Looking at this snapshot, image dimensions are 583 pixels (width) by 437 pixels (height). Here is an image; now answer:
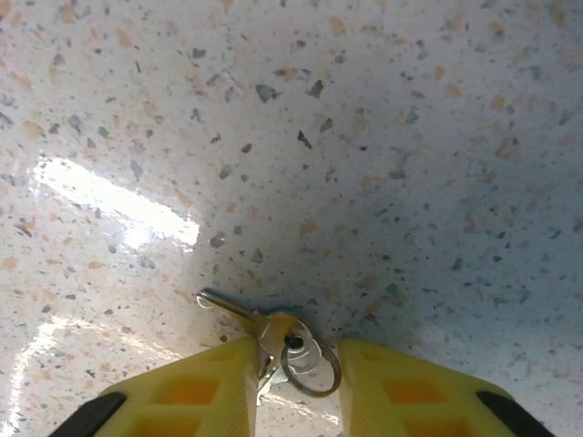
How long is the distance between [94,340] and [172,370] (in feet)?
0.115

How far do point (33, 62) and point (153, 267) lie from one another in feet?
0.159

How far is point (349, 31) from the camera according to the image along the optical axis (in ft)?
0.216

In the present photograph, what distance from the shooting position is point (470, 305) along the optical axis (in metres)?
0.086

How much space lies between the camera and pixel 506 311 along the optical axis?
0.282 feet

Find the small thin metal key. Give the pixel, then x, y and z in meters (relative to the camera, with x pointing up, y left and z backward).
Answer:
(241,313), at (-0.023, 0.013, -0.089)

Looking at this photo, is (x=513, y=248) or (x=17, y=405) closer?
(x=513, y=248)

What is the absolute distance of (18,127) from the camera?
7.4 cm

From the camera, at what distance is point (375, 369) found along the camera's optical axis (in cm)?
7.2

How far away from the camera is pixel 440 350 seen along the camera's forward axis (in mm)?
91

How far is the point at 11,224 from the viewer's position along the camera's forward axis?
0.083 metres

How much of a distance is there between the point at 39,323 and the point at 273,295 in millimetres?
63

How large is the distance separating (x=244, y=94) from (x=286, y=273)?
0.041 metres

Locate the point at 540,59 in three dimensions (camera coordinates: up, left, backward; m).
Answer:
(0.031, -0.047, -0.066)

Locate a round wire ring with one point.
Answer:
(311,365)

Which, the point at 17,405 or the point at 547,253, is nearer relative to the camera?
the point at 547,253

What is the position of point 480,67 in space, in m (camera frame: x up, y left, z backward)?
(0.029, -0.036, -0.067)

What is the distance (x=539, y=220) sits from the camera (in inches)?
3.05

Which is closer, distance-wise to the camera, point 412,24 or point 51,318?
point 412,24
